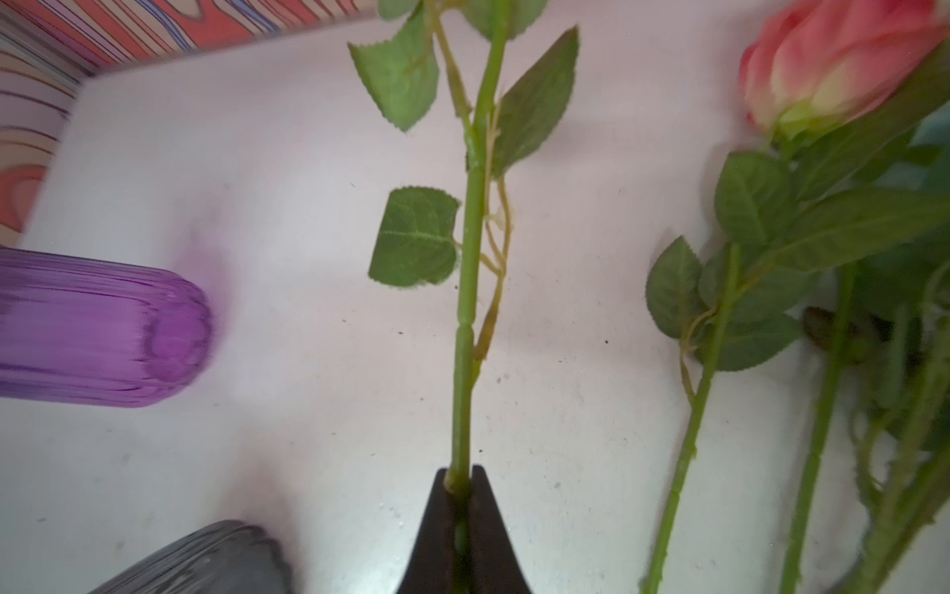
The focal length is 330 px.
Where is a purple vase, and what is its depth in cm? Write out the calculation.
Position in the image: (104, 326)
Opposite edges: (95, 403), (107, 262)
Size in the image = √((107 − 95)² + (403 − 262)²) = 142 px
Real size ≈ 9.8 cm
Distance = focal length × real size ÷ size in the image = 330 × 9.8 ÷ 142 = 22.8 cm
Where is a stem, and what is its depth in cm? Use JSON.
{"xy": [688, 450], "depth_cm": 16.8}
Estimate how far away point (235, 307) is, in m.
0.29
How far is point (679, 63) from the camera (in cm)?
22.4
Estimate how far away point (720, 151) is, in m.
0.20
